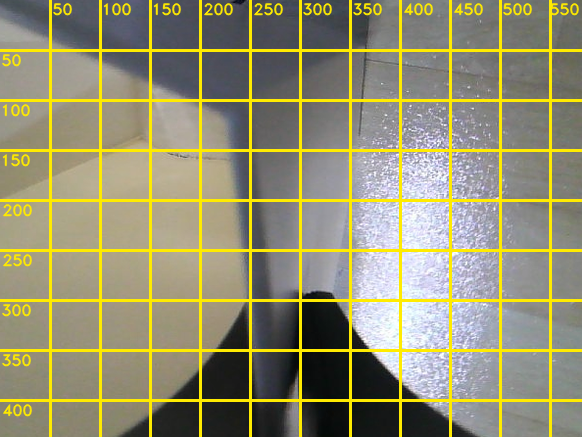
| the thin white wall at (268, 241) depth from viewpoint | 7 centimeters |
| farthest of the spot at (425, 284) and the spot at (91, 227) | the spot at (425, 284) |
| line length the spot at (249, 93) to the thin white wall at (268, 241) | 2 centimeters |
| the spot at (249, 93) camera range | 6 centimeters |
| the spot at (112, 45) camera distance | 6 centimeters |
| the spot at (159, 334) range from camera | 28 centimeters |
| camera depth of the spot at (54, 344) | 26 centimeters |
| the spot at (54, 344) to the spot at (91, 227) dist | 14 centimeters |
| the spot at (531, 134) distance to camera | 55 centimeters |
